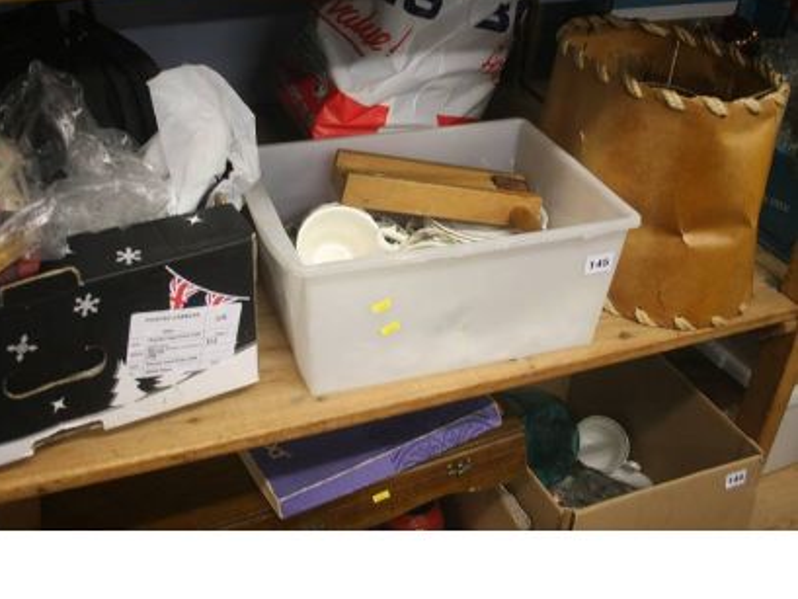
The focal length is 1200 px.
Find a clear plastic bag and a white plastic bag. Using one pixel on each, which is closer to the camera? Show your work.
Clear plastic bag: at (71, 164), depth ≈ 116.7 cm
White plastic bag: at (404, 51), depth ≈ 140.1 cm
Depths: 116.7 < 140.1
Answer: clear plastic bag
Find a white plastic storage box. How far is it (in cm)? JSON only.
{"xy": [438, 279], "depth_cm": 122.6}
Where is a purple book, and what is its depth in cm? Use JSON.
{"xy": [361, 453], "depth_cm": 139.0}
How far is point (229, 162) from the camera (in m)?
1.221
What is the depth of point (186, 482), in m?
1.468
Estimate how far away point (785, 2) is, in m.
1.640
